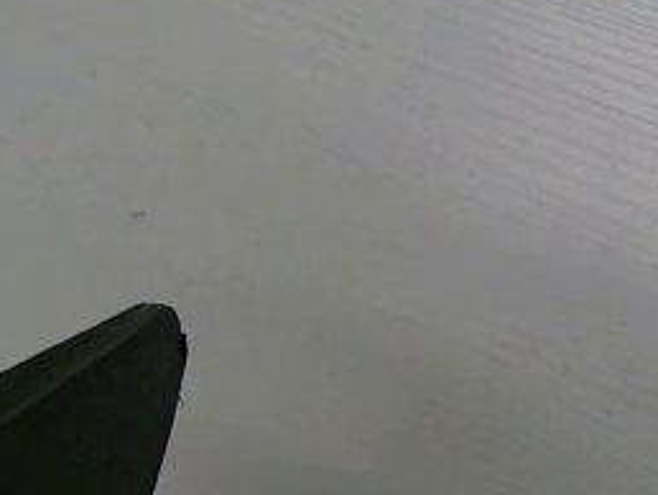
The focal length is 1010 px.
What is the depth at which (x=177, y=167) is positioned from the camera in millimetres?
331

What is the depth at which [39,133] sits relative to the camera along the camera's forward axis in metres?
0.342

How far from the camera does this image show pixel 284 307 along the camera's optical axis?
32.2 centimetres

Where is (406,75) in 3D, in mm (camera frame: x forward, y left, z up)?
(312, -25, 54)

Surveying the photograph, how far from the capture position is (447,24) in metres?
0.309

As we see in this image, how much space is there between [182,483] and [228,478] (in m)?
0.015

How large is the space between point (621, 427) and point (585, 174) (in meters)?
0.077

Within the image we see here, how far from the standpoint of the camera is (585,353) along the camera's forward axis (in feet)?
0.978

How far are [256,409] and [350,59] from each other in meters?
0.114

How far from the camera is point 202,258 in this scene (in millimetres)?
328

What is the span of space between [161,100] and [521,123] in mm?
116

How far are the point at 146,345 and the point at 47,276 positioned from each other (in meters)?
0.208

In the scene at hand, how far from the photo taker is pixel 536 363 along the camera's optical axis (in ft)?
0.990

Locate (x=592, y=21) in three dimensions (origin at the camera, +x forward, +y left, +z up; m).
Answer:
(0.298, -0.081, 0.069)

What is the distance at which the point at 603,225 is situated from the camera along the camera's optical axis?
297mm

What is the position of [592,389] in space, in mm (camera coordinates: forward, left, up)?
(297, -80, -43)

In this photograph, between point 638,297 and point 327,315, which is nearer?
point 638,297

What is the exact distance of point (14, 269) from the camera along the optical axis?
0.344 m

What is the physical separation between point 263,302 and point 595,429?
0.110m
